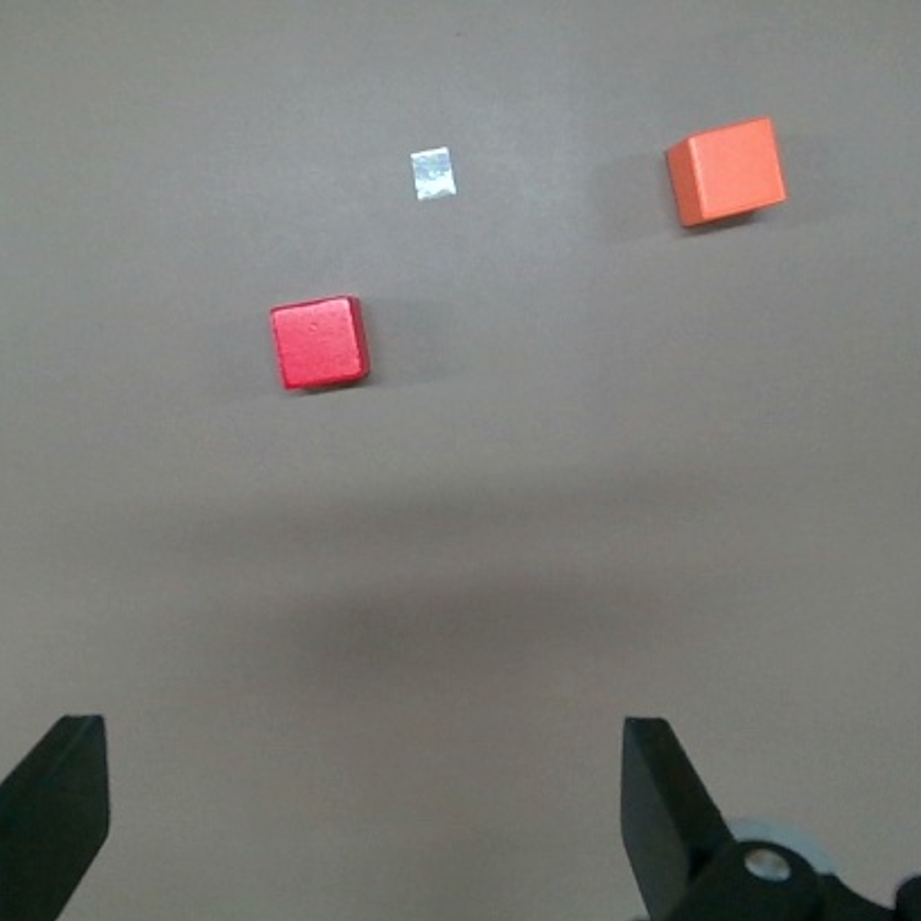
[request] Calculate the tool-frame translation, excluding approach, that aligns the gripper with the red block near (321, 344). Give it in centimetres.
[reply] You'd move 5.0 cm to the left and 6.8 cm up.
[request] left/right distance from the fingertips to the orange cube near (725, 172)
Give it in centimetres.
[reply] My estimate is 18.5 cm to the right.
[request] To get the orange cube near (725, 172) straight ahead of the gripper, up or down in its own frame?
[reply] Shift up.
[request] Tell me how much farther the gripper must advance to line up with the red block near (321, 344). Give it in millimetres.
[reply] About 366 mm, forward only.
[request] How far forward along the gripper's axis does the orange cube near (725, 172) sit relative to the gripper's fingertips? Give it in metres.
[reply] Estimated 0.355 m.
